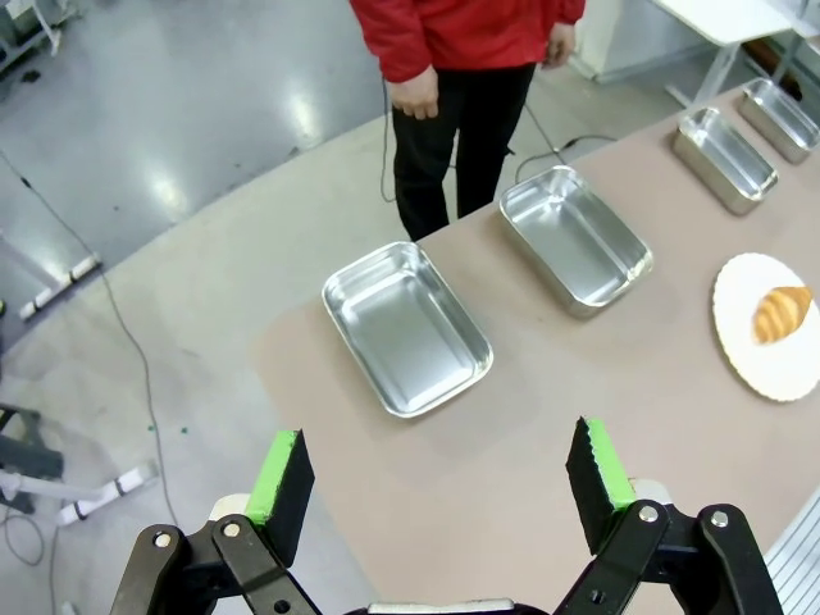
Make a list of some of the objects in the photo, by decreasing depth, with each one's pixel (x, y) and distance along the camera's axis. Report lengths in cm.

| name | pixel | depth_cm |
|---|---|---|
| rectangular metal tray | [769, 109] | 70.0 |
| rectangular metal tray | [719, 155] | 64.7 |
| rectangular metal tray | [588, 256] | 57.3 |
| rectangular metal tray | [418, 347] | 53.6 |
| white plate | [787, 369] | 48.6 |
| croissant | [783, 310] | 48.2 |
| white table | [470, 497] | 46.5 |

